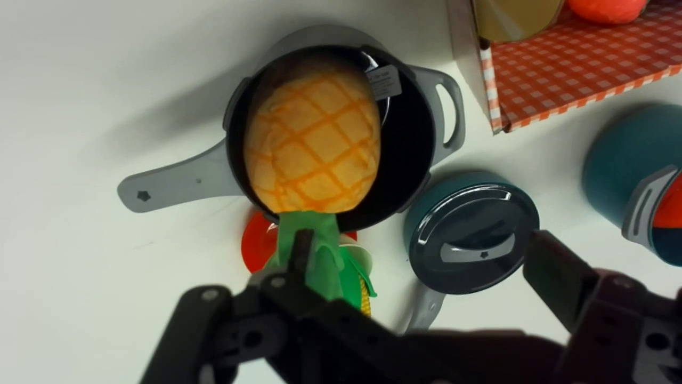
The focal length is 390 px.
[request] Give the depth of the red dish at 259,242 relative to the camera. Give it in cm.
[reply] 31.6 cm
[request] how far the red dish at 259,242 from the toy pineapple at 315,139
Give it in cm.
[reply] 14.7 cm
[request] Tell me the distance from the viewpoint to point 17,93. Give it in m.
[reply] 0.254 m
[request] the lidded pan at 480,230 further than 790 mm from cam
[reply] no
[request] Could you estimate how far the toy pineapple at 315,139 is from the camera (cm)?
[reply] 19.6 cm
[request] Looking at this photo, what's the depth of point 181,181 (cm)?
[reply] 22.7 cm
